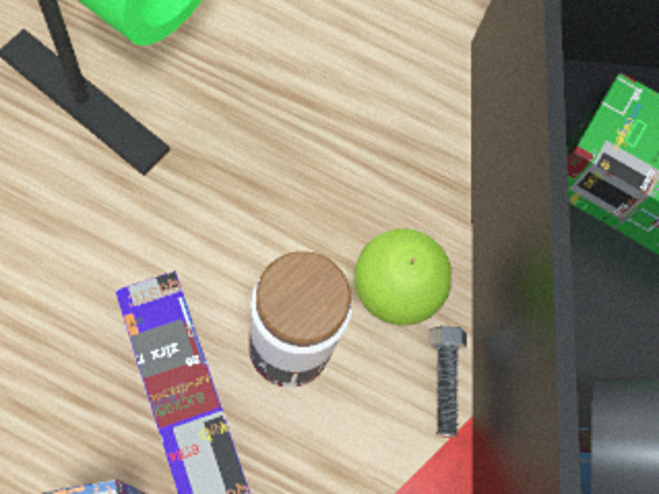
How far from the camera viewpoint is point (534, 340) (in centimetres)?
49.6

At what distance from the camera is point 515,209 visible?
554 millimetres

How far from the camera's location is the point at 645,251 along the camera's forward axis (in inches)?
26.37

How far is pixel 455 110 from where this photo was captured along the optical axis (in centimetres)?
69.8

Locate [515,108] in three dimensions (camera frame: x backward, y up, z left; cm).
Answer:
(-57.4, 9.4, -12.5)

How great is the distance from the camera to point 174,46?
2.267ft

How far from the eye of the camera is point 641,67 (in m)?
0.726

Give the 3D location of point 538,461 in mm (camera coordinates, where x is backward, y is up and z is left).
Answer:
(-471, -120, -116)

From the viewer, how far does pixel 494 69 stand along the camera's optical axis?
636mm

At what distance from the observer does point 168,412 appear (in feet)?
1.820

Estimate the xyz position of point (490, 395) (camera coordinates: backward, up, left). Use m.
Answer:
(-0.573, -0.101, -0.109)

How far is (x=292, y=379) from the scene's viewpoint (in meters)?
0.571
